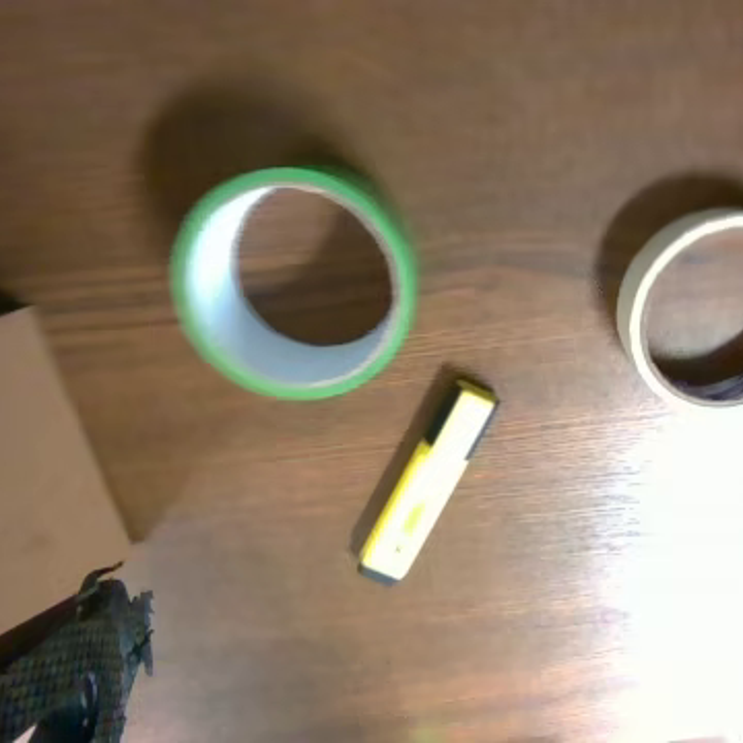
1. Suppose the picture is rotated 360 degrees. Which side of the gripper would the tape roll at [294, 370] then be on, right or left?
left
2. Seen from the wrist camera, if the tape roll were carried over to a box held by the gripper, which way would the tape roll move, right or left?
right
